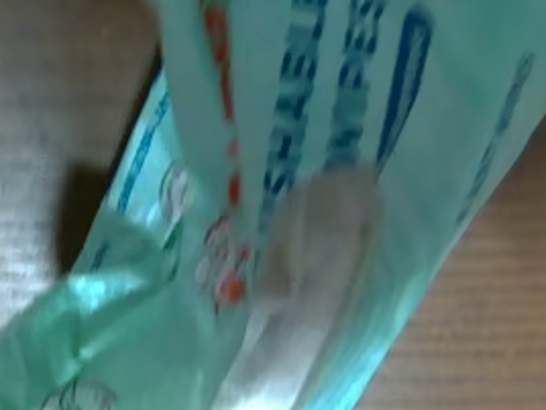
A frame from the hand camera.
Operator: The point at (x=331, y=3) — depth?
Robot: 8.9 cm
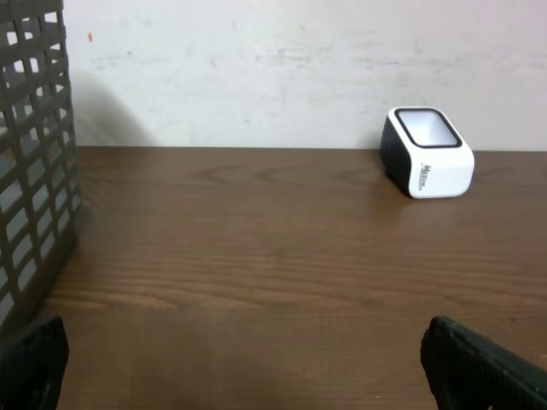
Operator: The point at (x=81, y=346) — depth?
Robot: 27.4 cm
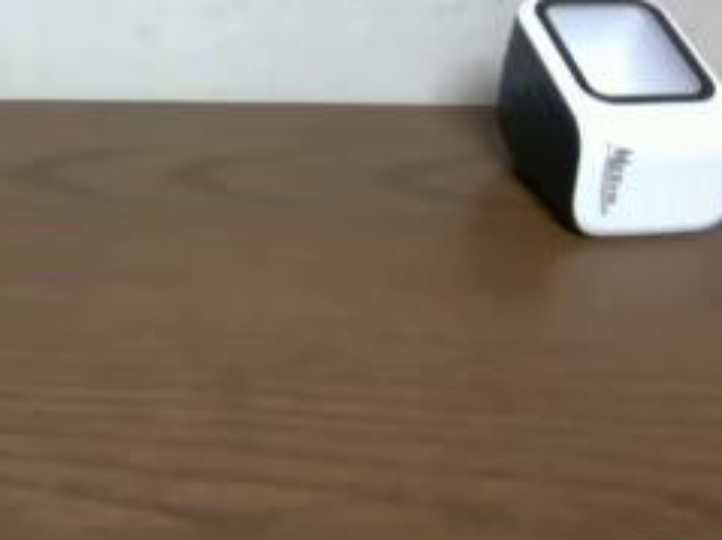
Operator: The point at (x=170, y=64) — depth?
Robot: 59.7 cm
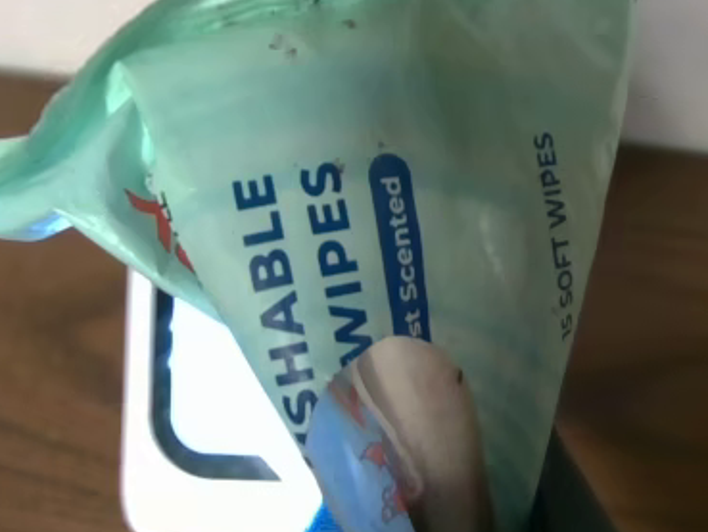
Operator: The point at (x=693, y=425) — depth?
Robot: 20.4 cm
